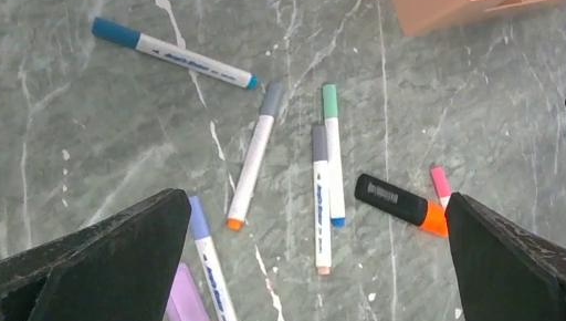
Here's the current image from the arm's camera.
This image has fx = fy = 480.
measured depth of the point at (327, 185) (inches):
16
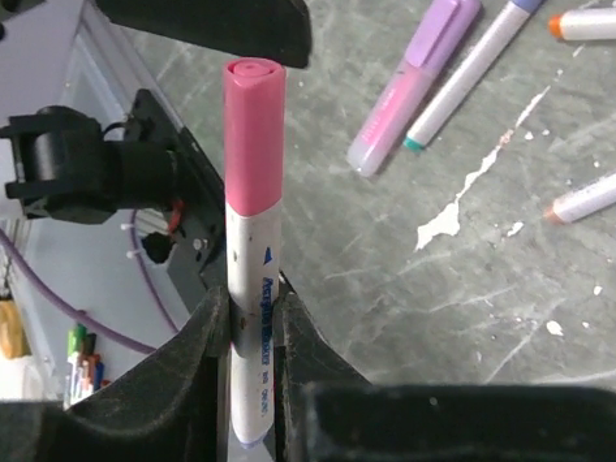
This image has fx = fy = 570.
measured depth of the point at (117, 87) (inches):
24
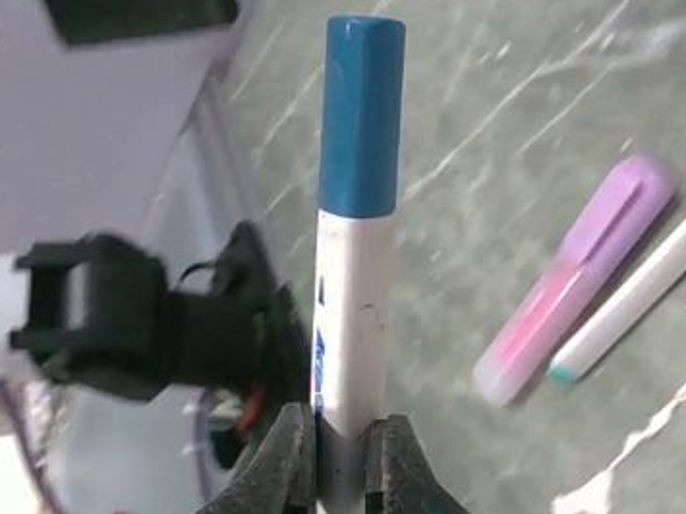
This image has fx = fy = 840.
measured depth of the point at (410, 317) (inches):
17
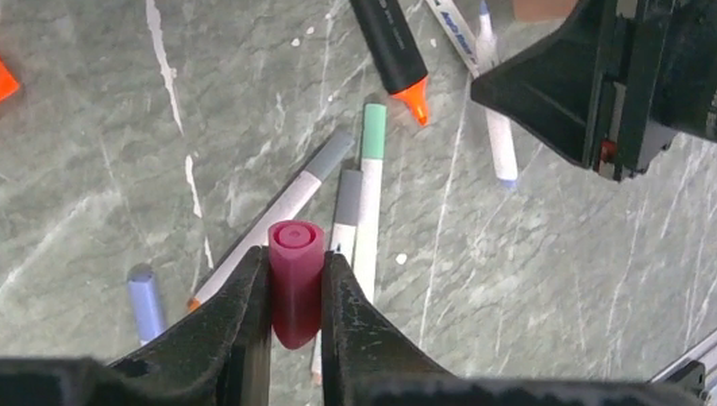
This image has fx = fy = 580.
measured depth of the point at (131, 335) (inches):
11
